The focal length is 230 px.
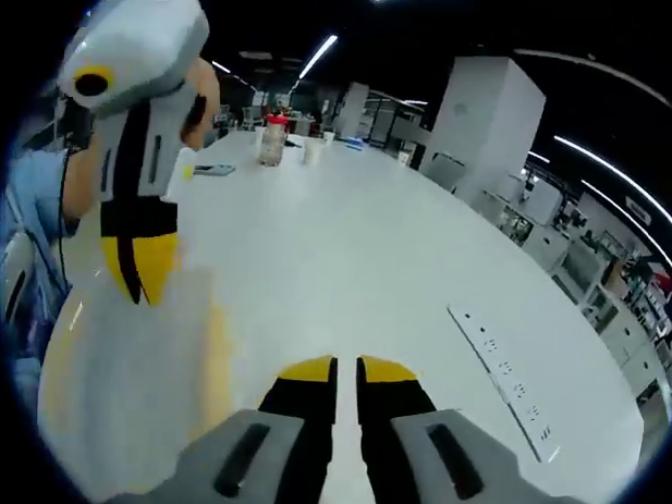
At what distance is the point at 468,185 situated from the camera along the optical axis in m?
2.380

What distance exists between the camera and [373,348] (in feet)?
0.751

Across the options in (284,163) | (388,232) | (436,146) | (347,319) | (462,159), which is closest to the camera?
(347,319)

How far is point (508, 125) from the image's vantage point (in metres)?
1.973

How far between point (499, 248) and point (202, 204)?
2.690 feet

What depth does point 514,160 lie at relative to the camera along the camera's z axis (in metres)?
2.282

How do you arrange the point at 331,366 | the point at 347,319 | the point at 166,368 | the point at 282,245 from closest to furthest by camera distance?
the point at 331,366 → the point at 166,368 → the point at 347,319 → the point at 282,245

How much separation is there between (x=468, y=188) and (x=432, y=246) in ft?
8.214

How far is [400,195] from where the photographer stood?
75.2cm

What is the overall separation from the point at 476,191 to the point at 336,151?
212.5 cm

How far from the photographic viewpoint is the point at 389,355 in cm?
22.6

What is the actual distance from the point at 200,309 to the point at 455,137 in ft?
10.828

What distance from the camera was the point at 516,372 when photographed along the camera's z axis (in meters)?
0.216

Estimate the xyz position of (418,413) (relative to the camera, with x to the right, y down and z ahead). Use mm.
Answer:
(27, 54, 60)

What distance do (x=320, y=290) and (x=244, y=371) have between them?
0.143 metres

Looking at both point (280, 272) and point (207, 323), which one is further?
point (280, 272)

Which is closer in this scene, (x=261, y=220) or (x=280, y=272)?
(x=280, y=272)

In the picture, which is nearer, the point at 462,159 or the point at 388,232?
the point at 388,232

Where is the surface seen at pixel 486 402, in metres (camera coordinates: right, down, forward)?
(0.171, 0.174, 0.180)

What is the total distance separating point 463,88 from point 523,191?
5.617 feet

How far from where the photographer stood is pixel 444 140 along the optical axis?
2.717 m

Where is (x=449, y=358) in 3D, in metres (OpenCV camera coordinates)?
(0.136, 0.130, 0.233)

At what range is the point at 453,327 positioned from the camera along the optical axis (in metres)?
0.281
